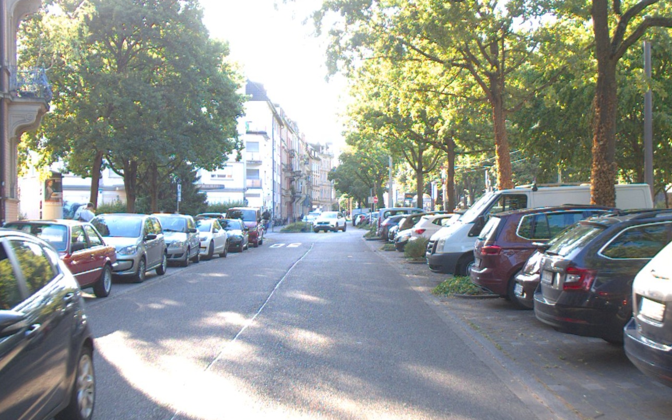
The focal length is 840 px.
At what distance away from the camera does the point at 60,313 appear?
553cm

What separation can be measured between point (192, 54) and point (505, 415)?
117ft

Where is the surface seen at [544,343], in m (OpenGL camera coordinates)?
(2.46, -1.51, -9.89)

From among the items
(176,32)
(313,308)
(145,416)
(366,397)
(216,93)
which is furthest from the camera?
(216,93)

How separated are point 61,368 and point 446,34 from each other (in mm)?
16375

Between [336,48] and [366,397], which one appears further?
[336,48]

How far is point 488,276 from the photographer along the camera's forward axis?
13599mm

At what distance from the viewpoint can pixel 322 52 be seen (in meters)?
28.2

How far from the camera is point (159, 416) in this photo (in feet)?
21.3

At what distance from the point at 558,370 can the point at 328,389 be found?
8.04ft

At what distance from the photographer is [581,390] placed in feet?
24.2

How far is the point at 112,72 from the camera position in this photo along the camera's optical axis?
44.3 metres

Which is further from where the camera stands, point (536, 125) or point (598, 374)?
point (536, 125)

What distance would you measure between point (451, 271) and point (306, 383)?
1037cm

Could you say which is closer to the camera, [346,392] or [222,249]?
[346,392]

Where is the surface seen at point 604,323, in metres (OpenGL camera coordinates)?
(2.69, -1.08, -8.39)

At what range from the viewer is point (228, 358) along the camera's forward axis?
8.88 metres

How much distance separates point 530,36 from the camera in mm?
23996

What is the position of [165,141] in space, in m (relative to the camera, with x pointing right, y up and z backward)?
(-7.35, 2.82, -36.55)

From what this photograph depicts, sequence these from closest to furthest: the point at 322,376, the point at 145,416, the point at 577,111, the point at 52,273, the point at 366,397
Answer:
the point at 52,273, the point at 145,416, the point at 366,397, the point at 322,376, the point at 577,111

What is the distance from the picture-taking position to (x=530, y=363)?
8659mm

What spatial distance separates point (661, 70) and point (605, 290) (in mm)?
25238

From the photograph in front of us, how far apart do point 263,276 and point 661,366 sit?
48.5 feet
